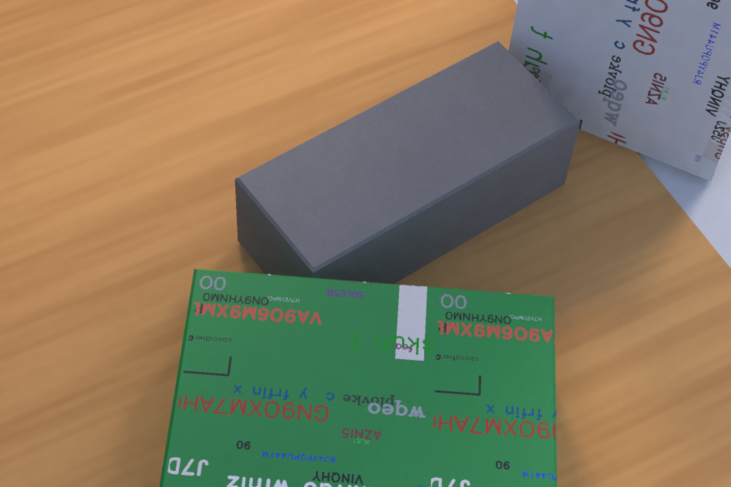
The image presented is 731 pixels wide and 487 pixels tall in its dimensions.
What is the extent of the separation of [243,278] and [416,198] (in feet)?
0.153

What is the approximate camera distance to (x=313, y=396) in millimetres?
312

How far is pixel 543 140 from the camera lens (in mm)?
356

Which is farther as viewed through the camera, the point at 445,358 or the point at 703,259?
the point at 703,259

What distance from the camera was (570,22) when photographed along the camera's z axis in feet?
1.197

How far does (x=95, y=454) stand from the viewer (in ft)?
1.088

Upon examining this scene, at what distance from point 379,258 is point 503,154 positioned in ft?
0.132

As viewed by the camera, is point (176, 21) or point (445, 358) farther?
point (176, 21)

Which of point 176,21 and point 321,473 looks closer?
point 321,473

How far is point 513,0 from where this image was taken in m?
0.421

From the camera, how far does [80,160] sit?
381mm

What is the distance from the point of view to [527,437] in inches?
12.15

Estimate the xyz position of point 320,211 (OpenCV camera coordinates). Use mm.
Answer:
(-11, -7, 340)

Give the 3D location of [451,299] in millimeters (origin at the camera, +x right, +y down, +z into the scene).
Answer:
(19, 13, 328)

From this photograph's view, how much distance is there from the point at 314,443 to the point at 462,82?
0.356 ft

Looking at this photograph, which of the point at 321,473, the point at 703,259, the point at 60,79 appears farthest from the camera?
the point at 60,79

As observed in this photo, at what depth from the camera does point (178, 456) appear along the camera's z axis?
0.992 ft

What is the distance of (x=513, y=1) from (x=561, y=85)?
0.048 metres

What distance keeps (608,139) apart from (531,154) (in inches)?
1.67

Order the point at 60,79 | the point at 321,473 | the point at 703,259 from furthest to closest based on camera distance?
the point at 60,79, the point at 703,259, the point at 321,473

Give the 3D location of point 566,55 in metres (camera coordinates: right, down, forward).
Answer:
(0.052, -0.049, 0.374)

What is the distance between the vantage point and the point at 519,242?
371 mm

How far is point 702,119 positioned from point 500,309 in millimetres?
84
